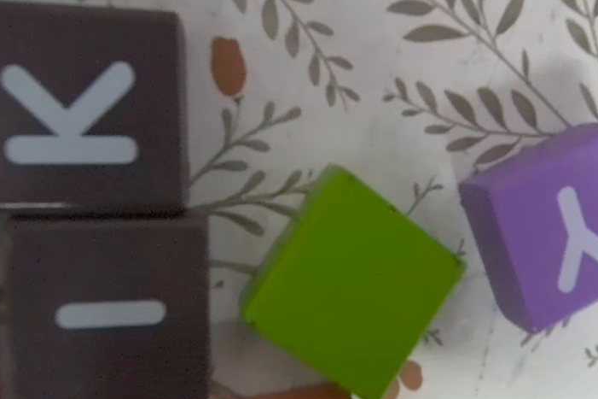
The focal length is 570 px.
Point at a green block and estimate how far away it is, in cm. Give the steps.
Location: (351, 282)
Edges: (302, 359), (400, 212)
Size in pixels = √((400 − 302)² + (359 − 212)²) = 177 px
Real size ≈ 3.0 cm
Distance = focal length × real size / size in pixels = 570 × 3.0 / 177 = 9.7 cm
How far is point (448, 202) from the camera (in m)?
0.120
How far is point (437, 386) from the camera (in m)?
0.125
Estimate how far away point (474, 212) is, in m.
0.117
